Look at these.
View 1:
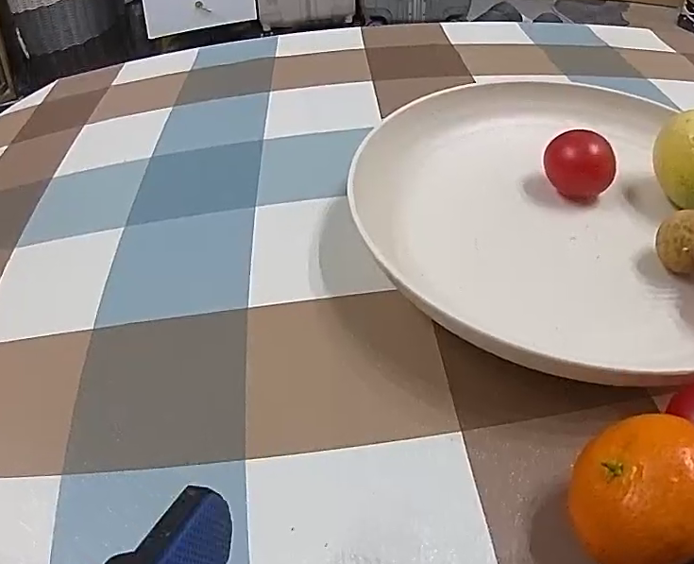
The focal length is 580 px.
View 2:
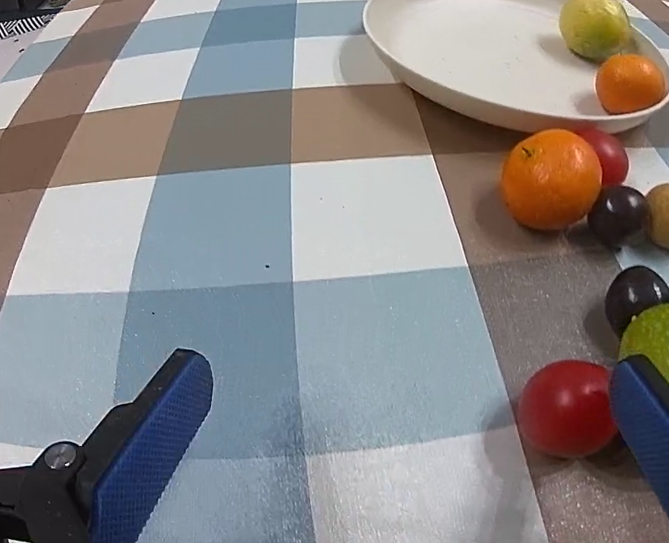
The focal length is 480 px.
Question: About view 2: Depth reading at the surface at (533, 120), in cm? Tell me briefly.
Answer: Estimated at 20.1 centimeters.

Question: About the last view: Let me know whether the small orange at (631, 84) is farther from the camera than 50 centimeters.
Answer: no

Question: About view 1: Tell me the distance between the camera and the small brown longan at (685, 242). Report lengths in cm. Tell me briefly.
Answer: Roughly 19.2 centimeters from the viewpoint.

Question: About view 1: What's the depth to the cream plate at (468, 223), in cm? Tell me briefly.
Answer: Roughly 24.0 centimeters from the viewpoint.

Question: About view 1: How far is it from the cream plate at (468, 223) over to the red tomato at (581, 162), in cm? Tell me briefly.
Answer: It's about 5.7 centimeters.

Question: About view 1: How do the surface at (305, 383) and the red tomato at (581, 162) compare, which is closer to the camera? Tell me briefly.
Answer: It's the surface at (305, 383).

